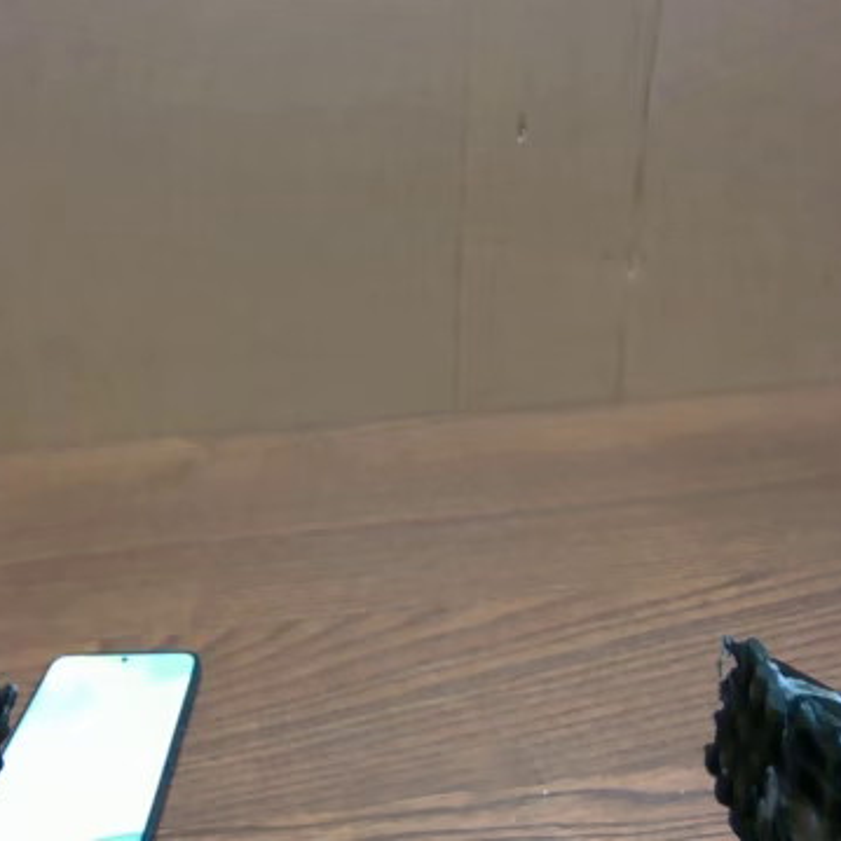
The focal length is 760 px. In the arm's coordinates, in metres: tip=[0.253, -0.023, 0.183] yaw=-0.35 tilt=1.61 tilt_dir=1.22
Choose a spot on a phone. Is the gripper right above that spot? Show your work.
Phone: at (92, 748)
Where the gripper would land: below the image
Offset right in the image ~ -0.120 m
Offset up in the image ~ 0.168 m
Image right, in the arm's axes = (cos(yaw), sin(yaw)) = (cos(-0.35), sin(-0.35)) = (0.939, -0.343)
Image up, in the arm's axes = (-sin(yaw), cos(yaw)) = (0.343, 0.939)
Move = offset right * image right + offset up * image up = -0.120 * (0.939, -0.343) + 0.168 * (0.343, 0.939) = (-0.055, 0.199) m
Target = tip + move = (0.253, -0.023) + (-0.055, 0.199) = (0.198, 0.176) m
Distance to move = sqrt((-0.055)**2 + 0.199**2) = 0.206 m
Lined up (within 0.02 m)? 0.206 >= 0.02, so no
